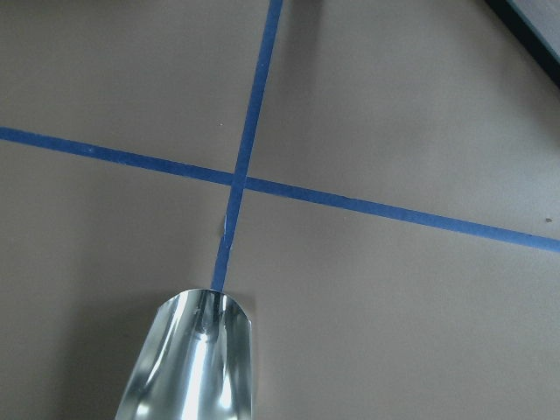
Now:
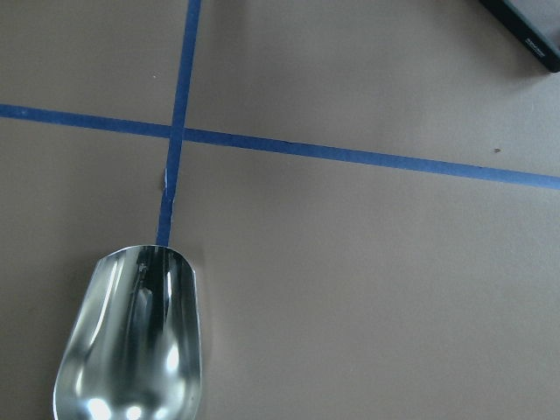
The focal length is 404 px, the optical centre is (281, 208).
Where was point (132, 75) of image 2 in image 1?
[199, 121]
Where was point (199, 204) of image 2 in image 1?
[256, 252]
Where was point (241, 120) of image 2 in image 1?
[303, 172]
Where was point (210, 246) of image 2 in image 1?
[263, 293]
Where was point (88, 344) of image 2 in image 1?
[147, 383]
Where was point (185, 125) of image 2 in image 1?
[248, 174]
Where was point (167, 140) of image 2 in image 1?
[229, 187]
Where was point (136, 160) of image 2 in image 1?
[197, 205]
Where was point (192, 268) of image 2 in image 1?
[246, 314]
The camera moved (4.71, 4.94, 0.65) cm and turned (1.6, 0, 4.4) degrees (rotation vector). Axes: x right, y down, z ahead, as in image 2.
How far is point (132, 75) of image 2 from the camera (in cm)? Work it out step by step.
Same point in image 1: (199, 121)
Lens distortion: small
Corrected for the turn = (199, 121) rotated by (-1.6, 0, -4.4) degrees = (193, 139)
Disparity in y = 139 − 75 = 64 px
Pixels from centre = 139 − 208 = -69 px
Depth = (focal length × move down − pixels from centre × move ahead) ÷ disparity = (404 × 4.94 − (-69) × 0.65) ÷ 64 = (1995.76 − (-44.85)) ÷ 64 = 2040.61 ÷ 64 = 31.9 cm
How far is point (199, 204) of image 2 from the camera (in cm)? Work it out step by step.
Same point in image 1: (256, 252)
Lens distortion: small
Corrected for the turn = (256, 252) rotated by (-1.6, 0, -4.4) degrees = (260, 265)
Disparity in x = 260 − 199 = 61 px
Pixels from centre = 260 − 281 = -21 px
Depth = (focal length × move right − pixels from centre × move ahead) ÷ disparity = (404 × 4.71 − (-21) × 0.65) ÷ 61 = (1902.84 − (-13.65)) ÷ 61 = 1916.49 ÷ 61 = 31.4 cm
